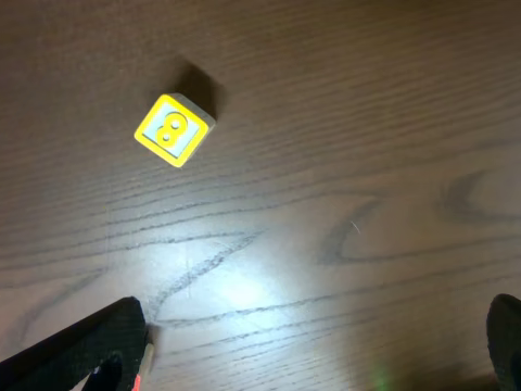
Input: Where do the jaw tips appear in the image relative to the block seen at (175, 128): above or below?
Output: below
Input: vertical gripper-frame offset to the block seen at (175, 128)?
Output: 2.5 cm up
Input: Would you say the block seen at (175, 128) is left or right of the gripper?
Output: left
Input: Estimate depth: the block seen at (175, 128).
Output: approx. 18.9 cm
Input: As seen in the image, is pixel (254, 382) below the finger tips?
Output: yes
